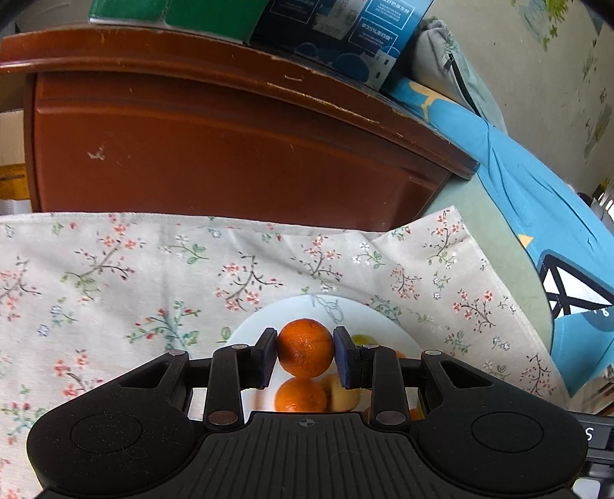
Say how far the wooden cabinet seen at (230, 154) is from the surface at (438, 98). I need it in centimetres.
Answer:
34.7cm
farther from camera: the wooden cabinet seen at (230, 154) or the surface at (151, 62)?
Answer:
the wooden cabinet seen at (230, 154)
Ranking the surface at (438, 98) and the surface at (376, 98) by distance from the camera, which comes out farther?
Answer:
the surface at (438, 98)
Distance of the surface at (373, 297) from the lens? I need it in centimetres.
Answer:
29.0cm
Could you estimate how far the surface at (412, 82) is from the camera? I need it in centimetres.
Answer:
40.7cm
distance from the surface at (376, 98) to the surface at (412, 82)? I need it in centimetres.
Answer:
31.5cm
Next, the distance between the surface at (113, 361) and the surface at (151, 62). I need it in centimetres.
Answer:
18.6cm
